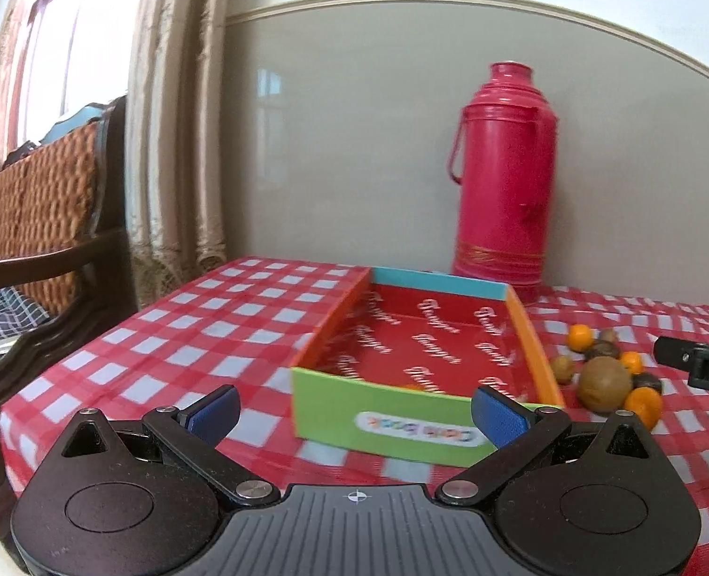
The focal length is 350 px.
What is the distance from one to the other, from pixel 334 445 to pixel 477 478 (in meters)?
0.173

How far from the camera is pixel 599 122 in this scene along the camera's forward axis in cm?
48.4

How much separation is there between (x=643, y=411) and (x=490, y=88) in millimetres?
446

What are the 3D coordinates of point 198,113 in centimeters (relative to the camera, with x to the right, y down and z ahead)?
(-30.6, -34.5, 58.1)

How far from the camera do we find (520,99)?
394mm

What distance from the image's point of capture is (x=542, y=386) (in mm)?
208

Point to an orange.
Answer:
[412,386]

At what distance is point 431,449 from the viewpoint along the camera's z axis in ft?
0.647

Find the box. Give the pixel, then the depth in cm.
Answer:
(419, 355), 33.7 cm

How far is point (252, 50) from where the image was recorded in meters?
0.600

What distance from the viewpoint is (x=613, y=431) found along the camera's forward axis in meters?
0.069

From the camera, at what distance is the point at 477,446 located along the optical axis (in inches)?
7.40

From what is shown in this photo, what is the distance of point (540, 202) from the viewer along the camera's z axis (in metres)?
0.419

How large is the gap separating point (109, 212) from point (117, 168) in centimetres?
10.1

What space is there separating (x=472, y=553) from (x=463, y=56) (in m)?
0.689

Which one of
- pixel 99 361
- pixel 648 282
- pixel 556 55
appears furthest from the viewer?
pixel 648 282

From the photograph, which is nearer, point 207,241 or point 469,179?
point 469,179

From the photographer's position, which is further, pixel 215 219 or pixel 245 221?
pixel 245 221

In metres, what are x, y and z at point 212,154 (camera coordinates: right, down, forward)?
(-0.280, -0.266, 0.619)
